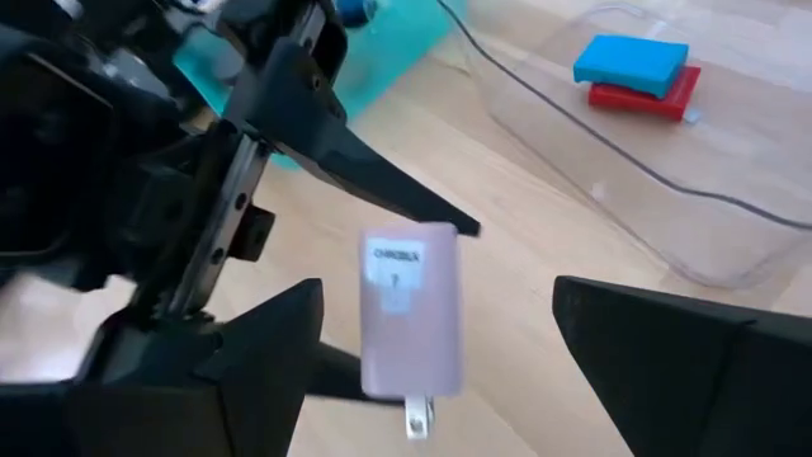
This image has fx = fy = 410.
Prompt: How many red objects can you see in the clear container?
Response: There is one red object in the clear container.

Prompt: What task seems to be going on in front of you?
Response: Handling a small pink labelled object

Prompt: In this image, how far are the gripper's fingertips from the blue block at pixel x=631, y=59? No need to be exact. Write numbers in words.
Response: twenty-five centimetres

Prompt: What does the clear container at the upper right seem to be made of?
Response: It seems to be made of transparent plastic.

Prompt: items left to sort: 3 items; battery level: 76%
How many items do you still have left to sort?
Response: You have 3 items left to sort.

